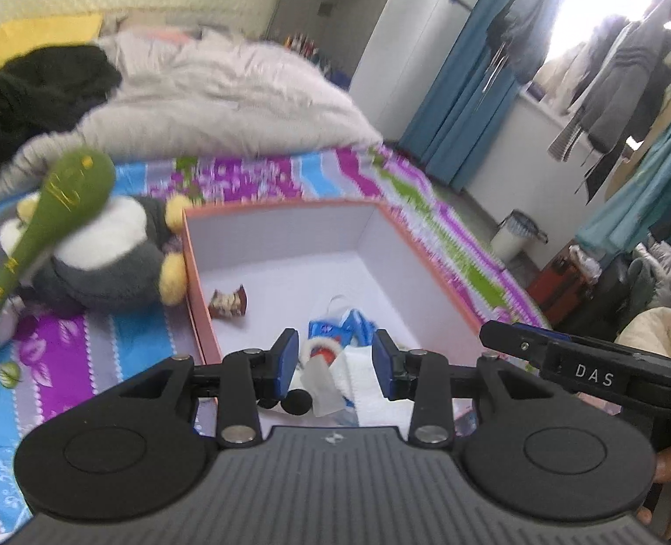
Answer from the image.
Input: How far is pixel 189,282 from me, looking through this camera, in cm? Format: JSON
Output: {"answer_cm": 35}
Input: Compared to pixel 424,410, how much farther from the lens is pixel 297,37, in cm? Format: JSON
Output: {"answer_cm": 158}
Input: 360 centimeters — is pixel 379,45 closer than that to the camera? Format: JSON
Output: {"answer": true}
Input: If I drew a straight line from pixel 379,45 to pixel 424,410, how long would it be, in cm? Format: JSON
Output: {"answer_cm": 202}
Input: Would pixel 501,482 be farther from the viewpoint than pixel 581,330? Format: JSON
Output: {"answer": false}
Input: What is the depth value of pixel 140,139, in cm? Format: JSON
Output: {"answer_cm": 48}
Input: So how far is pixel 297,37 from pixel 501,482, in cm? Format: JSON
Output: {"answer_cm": 221}
